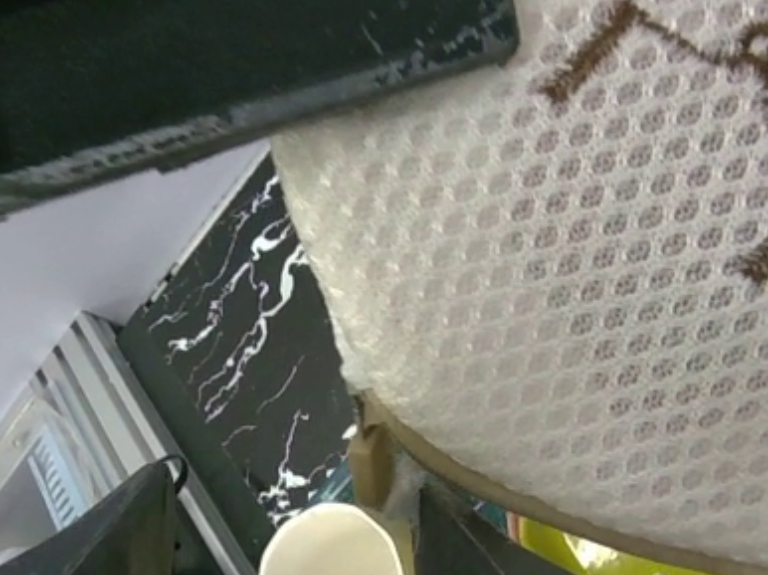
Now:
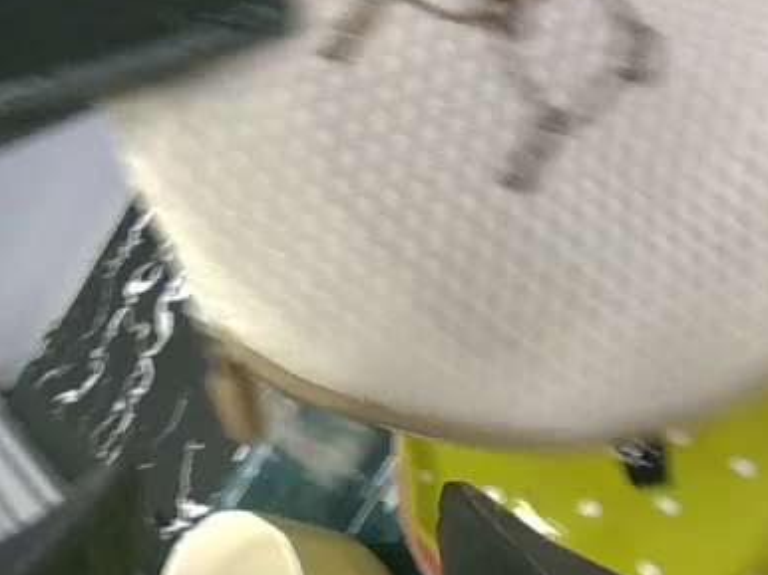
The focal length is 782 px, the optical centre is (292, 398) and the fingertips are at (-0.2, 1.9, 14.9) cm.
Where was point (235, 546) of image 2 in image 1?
[339, 543]
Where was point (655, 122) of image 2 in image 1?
out of view
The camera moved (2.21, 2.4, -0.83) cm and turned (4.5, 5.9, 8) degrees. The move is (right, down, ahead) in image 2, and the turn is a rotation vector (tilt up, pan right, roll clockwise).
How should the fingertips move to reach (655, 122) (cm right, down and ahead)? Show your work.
In image 1: out of view, so can't triangulate
Depth by eye ≈ 13.2 cm
Right of the camera = (x - centre x) × depth / focal length = (655 - 292) × 13.2 / 782 = 6.1 cm
Down from the camera = (y - centre y) × depth / focal length = (122 - 398) × 13.2 / 782 = -4.7 cm
From the fingertips = (right, down, depth) - fingertips = (6.1, -4.7, 13.2) - (-0.2, 1.9, 14.9) = (6.3, -6.6, -1.7) cm
Is that point where the fingertips would close? no
